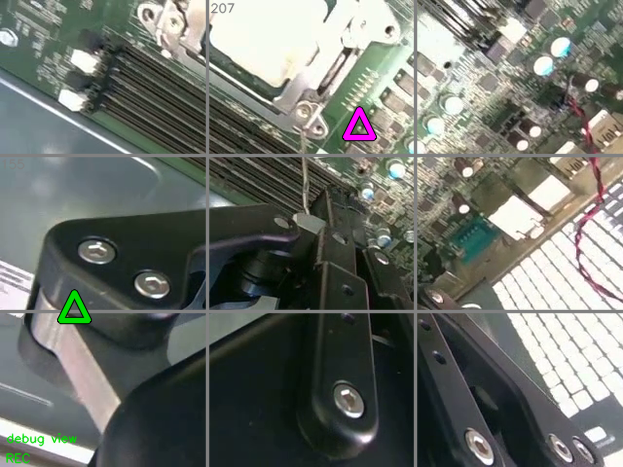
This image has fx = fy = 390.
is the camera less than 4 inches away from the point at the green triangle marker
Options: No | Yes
Yes
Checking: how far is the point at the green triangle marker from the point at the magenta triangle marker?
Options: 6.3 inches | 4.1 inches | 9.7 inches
6.3 inches
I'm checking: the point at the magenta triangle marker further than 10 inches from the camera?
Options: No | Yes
No
